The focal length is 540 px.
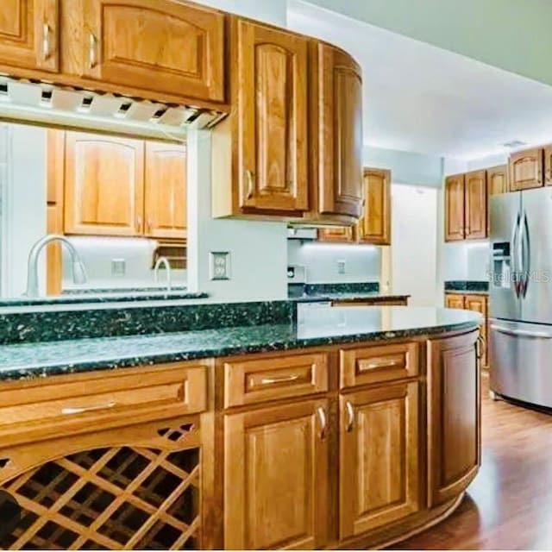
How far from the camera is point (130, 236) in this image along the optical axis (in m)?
3.10

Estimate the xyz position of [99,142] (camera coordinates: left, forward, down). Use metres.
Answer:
(0.88, 2.71, -0.67)

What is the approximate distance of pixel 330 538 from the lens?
78.8 inches

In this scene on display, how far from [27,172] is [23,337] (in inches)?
40.6

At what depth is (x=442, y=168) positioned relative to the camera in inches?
247

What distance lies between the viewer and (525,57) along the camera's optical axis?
3.49m

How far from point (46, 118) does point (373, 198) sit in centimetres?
394

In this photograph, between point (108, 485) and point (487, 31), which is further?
point (487, 31)

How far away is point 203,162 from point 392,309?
1.43 m

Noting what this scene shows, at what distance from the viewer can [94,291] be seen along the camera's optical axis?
2699 millimetres

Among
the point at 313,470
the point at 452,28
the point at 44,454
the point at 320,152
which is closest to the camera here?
the point at 44,454

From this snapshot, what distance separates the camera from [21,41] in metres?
1.74

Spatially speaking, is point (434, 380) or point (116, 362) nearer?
point (116, 362)

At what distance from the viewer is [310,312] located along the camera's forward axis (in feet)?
10.0

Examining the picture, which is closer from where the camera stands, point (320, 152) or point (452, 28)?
point (320, 152)

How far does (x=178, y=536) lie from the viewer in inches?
70.7

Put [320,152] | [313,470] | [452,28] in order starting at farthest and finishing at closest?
[452,28] → [320,152] → [313,470]

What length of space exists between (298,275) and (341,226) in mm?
2963

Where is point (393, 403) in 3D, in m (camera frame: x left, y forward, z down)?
(-0.47, 2.17, 0.51)

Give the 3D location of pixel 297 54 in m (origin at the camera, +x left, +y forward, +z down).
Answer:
(-0.09, 2.31, -0.94)

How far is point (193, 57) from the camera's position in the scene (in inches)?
81.9

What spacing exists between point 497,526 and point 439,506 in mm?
277

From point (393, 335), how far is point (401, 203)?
16.8 ft
